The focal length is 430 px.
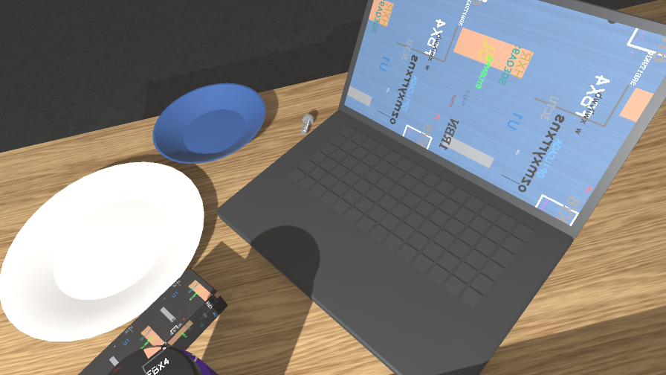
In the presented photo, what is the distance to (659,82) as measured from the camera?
0.368 m

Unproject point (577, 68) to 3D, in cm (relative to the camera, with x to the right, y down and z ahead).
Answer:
(23.0, -11.1, 40.5)

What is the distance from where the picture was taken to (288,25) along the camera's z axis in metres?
2.239

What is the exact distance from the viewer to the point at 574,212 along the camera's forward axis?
0.433 meters

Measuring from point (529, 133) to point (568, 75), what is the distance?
6.5 centimetres

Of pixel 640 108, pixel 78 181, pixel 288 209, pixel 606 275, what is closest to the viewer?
pixel 640 108

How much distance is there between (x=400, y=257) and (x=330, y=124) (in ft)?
0.724

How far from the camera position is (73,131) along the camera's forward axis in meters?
1.929

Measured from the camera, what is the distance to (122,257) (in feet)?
1.655

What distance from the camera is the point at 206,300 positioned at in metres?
0.420

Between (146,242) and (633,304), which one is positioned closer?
(633,304)

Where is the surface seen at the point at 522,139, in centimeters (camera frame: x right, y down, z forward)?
(19.7, -5.0, 45.1)

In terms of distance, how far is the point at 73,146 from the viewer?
2.116 ft

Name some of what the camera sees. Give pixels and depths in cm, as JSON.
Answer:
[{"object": "laptop", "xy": [455, 170], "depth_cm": 50.8}, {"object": "bolt", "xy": [307, 122], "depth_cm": 59.7}, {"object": "plate", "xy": [101, 251], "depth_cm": 51.4}]

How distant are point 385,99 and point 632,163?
0.972ft

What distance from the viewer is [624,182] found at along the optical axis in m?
0.485

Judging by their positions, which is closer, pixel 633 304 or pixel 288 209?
pixel 633 304
